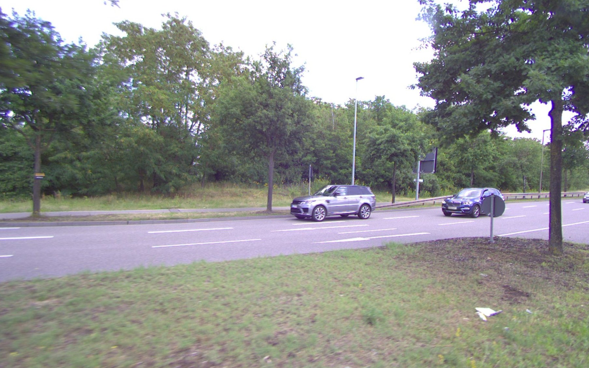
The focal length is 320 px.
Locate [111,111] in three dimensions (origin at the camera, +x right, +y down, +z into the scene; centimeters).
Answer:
(-760, -289, 1345)

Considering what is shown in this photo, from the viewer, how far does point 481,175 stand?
140ft

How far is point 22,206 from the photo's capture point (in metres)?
17.1

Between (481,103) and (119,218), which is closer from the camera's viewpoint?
(481,103)

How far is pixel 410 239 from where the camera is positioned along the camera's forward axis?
9.89 metres

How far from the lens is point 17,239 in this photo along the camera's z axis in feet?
30.8

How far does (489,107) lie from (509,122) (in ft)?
10.9

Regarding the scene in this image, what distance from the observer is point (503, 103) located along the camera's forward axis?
17.6 feet

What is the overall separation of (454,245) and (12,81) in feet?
28.5

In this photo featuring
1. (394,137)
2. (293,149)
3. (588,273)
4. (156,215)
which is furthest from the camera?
(394,137)

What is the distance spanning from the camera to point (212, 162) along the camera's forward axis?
1338 inches

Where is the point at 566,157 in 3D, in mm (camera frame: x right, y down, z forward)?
(38376, -3547, 44501)

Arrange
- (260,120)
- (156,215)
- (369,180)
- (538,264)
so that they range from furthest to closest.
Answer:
1. (369,180)
2. (260,120)
3. (156,215)
4. (538,264)

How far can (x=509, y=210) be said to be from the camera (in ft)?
71.9

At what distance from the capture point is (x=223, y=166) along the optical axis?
3945cm

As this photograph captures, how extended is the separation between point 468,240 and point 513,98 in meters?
4.16

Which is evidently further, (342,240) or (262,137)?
(262,137)

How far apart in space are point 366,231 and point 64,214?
1407 cm

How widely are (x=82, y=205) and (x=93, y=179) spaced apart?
5.82 m

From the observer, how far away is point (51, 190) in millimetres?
22775

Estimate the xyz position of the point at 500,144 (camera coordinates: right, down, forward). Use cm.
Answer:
(2826, -518, 4340)

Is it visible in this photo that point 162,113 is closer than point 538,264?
No

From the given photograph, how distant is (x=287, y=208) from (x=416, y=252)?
530 inches
